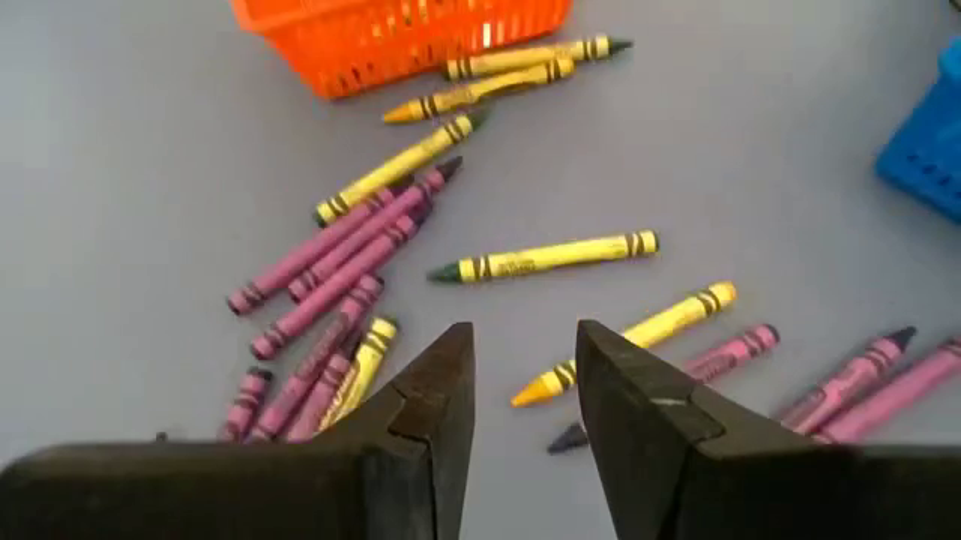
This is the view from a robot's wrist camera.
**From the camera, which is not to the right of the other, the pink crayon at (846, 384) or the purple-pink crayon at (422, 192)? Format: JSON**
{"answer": "the purple-pink crayon"}

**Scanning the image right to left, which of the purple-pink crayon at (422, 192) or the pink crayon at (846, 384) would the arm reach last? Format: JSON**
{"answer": "the purple-pink crayon"}

